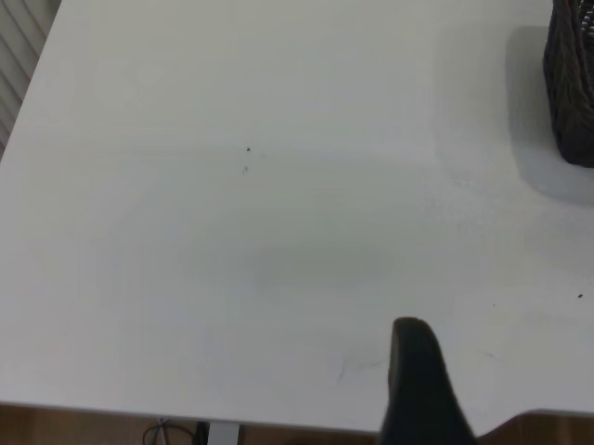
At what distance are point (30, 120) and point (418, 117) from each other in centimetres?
34.7

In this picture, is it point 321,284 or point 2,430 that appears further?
point 2,430

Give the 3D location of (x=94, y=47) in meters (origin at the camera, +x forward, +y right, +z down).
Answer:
(0.550, -0.200, -0.174)

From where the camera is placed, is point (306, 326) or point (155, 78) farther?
point (155, 78)

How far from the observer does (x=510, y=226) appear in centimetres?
46.6

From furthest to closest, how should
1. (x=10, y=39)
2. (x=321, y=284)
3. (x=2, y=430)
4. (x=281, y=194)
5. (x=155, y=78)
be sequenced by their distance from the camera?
(x=2, y=430) → (x=10, y=39) → (x=155, y=78) → (x=281, y=194) → (x=321, y=284)

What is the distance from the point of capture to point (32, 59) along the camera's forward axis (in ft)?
2.24

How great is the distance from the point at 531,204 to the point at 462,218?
6.0 centimetres

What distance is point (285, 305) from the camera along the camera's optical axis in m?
0.43

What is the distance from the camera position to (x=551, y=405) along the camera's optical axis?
0.40 metres

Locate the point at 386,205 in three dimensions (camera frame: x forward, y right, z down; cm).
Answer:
(47.5, 7.0, -2.0)

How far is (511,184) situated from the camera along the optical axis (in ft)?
1.59

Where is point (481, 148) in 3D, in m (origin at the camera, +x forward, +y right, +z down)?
(0.501, 0.156, -0.071)

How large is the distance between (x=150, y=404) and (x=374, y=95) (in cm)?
32.7

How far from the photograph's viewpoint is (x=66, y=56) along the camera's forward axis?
0.55m

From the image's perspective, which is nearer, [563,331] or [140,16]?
[563,331]

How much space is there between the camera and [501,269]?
0.45 m

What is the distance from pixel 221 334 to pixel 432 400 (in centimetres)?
34.5

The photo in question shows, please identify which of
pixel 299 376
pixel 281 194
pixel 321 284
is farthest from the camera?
pixel 281 194

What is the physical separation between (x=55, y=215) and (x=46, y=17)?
34.5 centimetres

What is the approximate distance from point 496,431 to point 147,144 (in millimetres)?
363

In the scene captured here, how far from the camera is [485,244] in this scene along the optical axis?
1.507 feet

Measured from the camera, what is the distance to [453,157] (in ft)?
1.63
